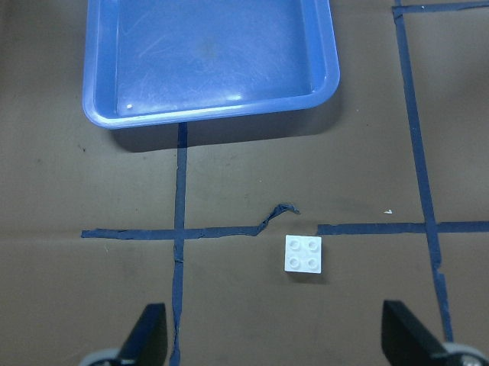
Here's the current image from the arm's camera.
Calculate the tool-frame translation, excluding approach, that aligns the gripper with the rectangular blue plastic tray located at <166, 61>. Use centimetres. Left: 10.3cm / up: 16.8cm.
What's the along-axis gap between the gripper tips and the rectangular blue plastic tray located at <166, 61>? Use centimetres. Approximately 26.4cm.
